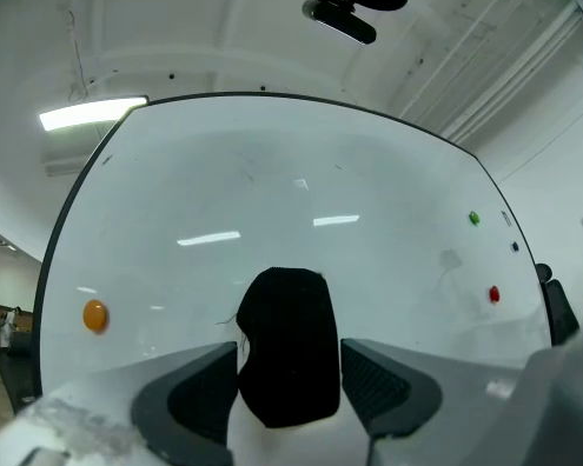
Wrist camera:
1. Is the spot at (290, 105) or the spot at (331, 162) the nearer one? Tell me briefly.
That's the spot at (331, 162).
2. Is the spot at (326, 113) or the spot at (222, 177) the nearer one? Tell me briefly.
That's the spot at (222, 177).
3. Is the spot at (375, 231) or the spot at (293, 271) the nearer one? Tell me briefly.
That's the spot at (293, 271).
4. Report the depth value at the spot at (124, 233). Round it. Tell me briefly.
The depth is 15 centimetres.
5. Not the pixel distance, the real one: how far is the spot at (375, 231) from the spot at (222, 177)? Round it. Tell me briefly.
It's about 20 centimetres.
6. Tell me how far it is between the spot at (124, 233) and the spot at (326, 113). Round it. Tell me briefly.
It's about 41 centimetres.
